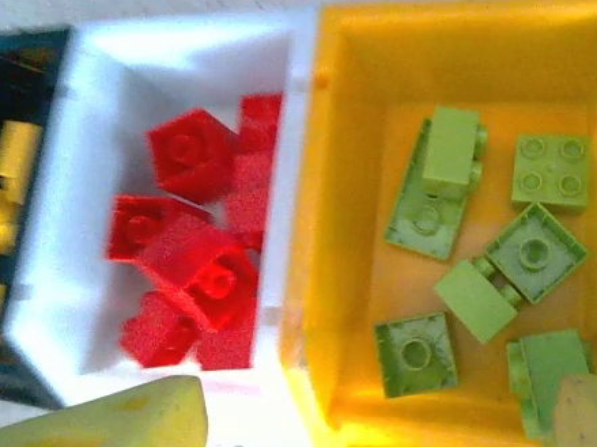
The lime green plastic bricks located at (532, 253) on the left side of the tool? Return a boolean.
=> false
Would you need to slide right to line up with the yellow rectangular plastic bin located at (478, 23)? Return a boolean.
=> true
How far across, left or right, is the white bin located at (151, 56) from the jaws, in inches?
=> left: 4.2 in
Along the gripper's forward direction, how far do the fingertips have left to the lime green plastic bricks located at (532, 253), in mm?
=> 127 mm
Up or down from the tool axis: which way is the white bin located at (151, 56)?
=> up
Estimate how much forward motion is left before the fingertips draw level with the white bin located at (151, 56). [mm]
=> 186 mm
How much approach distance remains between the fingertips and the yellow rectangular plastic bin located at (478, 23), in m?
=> 0.140 m
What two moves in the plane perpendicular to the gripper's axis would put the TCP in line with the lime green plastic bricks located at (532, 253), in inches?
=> right: 2.6 in, down: 1.8 in
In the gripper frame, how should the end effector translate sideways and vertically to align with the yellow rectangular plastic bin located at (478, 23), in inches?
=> right: 1.5 in, up: 1.8 in
